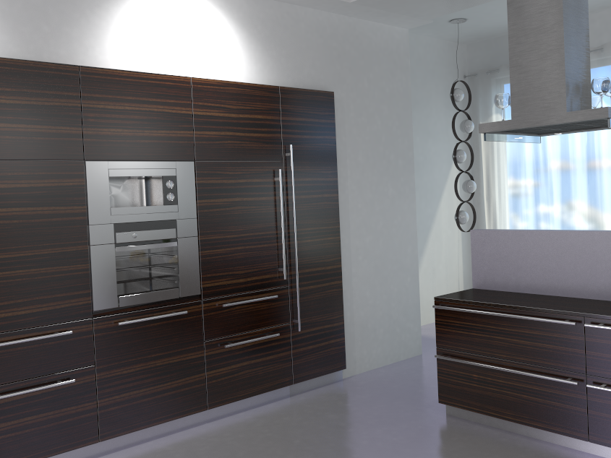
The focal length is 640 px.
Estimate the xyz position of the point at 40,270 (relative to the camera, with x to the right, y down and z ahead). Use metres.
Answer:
(-1.59, 0.25, 3.91)

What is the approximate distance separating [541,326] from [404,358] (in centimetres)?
238

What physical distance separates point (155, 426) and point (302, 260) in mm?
1682

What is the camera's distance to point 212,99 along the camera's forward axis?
184 inches

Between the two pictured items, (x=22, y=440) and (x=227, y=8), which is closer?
(x=22, y=440)

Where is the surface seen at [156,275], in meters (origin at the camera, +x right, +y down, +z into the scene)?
(-1.01, 0.32, 4.41)

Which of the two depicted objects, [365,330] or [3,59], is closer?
[3,59]

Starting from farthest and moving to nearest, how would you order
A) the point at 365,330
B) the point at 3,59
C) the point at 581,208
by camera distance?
the point at 581,208 → the point at 365,330 → the point at 3,59

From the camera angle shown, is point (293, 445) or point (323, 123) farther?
point (323, 123)

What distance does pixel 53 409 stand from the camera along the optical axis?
3.97 meters

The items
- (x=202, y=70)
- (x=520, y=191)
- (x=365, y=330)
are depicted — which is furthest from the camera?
(x=520, y=191)

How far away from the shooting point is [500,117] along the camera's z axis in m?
7.89

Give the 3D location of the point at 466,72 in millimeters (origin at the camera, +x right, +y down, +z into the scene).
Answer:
(2106, -2044, 8267)

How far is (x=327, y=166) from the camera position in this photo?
17.8 ft

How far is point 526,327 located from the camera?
4017mm

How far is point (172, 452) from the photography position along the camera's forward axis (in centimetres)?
420

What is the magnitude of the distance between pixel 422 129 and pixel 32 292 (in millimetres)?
5116

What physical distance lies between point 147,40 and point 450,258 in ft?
16.3

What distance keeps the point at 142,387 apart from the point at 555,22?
3723mm

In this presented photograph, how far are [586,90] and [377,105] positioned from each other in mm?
1975

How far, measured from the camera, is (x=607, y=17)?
22.5ft

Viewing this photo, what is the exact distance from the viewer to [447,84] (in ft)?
26.2

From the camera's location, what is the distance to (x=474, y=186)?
7142 millimetres
